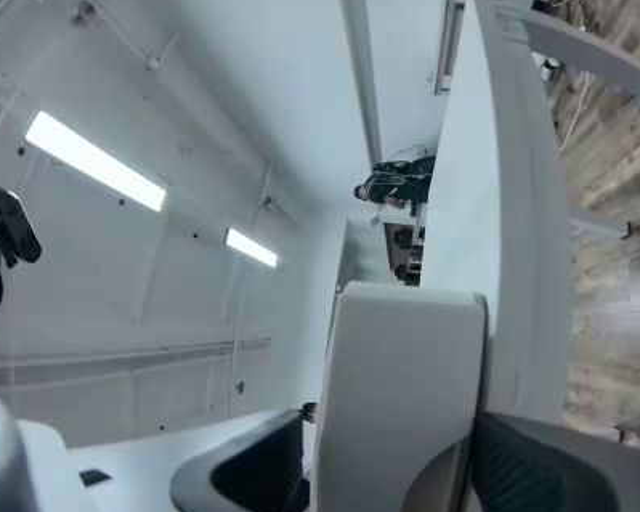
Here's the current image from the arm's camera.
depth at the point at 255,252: 350.9 cm
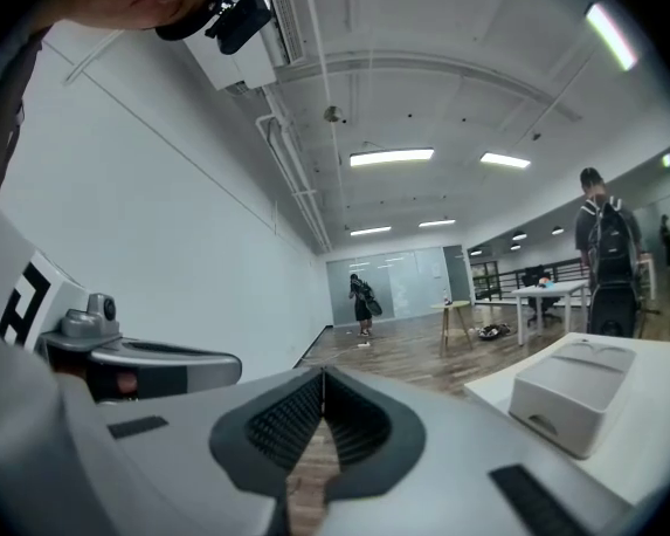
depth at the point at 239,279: 155.5 cm
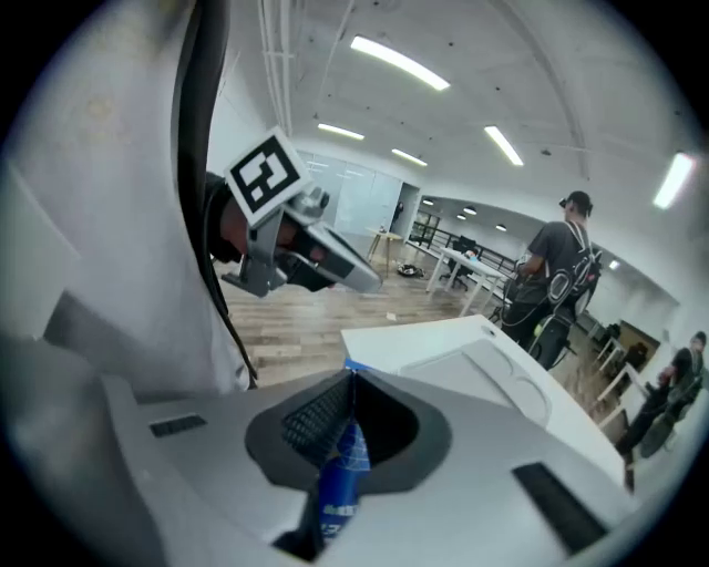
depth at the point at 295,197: 13.5 cm
